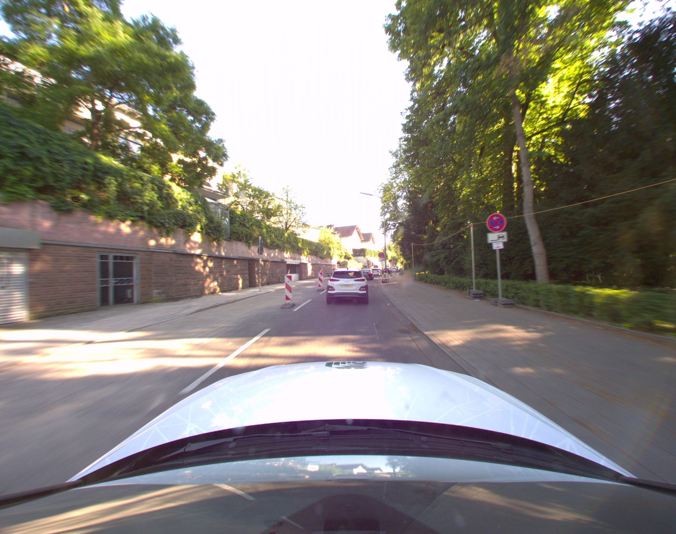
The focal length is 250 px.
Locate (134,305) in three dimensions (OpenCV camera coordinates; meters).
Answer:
(-8.72, 1.65, 10.57)

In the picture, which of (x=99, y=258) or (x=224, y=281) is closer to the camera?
(x=99, y=258)

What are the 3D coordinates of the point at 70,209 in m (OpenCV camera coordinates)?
(-9.07, -1.84, 8.42)

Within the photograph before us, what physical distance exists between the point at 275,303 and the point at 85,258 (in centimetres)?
689

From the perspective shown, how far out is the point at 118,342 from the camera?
228 inches

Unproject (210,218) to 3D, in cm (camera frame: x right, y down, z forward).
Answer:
(-819, -284, 1560)

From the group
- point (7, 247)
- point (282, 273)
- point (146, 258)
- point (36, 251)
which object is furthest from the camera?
point (282, 273)

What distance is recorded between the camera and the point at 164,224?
39.4ft

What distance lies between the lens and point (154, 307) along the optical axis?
34.7 feet

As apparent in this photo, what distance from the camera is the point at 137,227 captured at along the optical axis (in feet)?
35.6

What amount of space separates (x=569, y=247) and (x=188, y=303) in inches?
662

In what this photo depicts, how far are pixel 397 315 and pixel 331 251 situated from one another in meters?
43.9

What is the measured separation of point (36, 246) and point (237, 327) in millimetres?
6538

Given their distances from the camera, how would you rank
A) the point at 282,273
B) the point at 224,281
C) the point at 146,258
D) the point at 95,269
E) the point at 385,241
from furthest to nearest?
the point at 282,273 > the point at 385,241 > the point at 224,281 > the point at 146,258 > the point at 95,269

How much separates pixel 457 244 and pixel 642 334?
1259 cm

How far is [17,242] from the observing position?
7.09 meters

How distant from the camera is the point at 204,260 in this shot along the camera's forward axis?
46.6 feet

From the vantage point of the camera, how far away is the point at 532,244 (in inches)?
340

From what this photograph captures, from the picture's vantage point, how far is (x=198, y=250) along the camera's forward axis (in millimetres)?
14781

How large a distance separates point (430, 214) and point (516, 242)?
509 inches

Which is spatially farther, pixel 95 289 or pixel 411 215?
pixel 411 215

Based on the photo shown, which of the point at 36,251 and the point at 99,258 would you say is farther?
the point at 99,258

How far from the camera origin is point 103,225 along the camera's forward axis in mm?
9538
